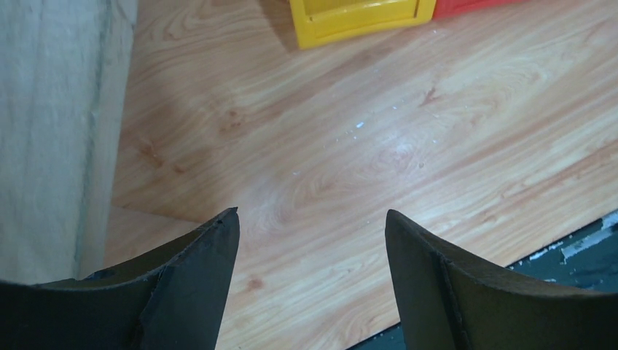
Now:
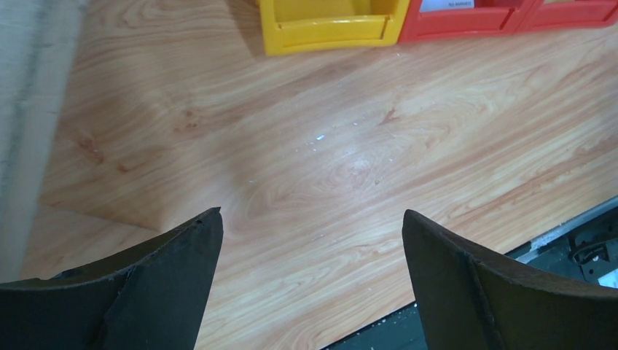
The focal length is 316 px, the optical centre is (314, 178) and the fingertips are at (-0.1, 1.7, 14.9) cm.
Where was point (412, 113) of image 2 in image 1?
[455, 91]
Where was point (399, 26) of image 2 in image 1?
[432, 1]
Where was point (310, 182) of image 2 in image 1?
[353, 170]
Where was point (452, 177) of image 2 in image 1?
[503, 154]
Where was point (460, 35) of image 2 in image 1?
[502, 1]
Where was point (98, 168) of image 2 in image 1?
[158, 171]
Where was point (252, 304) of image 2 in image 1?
[305, 291]
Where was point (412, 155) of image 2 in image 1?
[458, 134]
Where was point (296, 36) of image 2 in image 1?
[328, 25]
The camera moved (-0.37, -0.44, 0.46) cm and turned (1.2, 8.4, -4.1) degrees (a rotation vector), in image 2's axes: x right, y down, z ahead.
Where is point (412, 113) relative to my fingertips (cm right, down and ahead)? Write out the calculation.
In image 1: (455, 91)
Lens distortion: small
With the camera's turn undone = (455, 91) rotated by (-1.2, -8.4, 4.1) degrees = (407, 111)
Shift in x = 407 - 412 = -5 px, too small to triangulate
Depth by eye ≈ 32.7 cm
Right of the camera = (x - centre x) · depth / focal length = (412 - 314) · 32.7 / 316 = 10.1 cm
Down from the camera = (y - centre y) · depth / focal length = (113 - 178) · 32.7 / 316 = -6.7 cm
Offset = (right, down, depth) - fingertips = (10.1, -6.7, 32.7) - (-0.1, 1.7, 14.9) = (10.2, -8.4, 17.8) cm
Would the fingertips close on that exact spot? no
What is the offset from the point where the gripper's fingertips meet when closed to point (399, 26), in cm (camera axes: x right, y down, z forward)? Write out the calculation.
In image 1: (432, 1)
Lens distortion: small
With the camera's turn undone = (432, 1) rotated by (-1.2, -8.4, 4.1) degrees = (392, 24)
Shift in x = 392 - 399 = -7 px, too small to triangulate
Depth by eye ≈ 26.9 cm
Right of the camera = (x - centre x) · depth / focal length = (399 - 314) · 26.9 / 316 = 7.2 cm
Down from the camera = (y - centre y) · depth / focal length = (26 - 178) · 26.9 / 316 = -12.9 cm
Offset = (right, down, depth) - fingertips = (7.2, -12.9, 26.9) - (-0.1, 1.7, 14.9) = (7.3, -14.6, 12.0) cm
Would the fingertips close on that exact spot? no
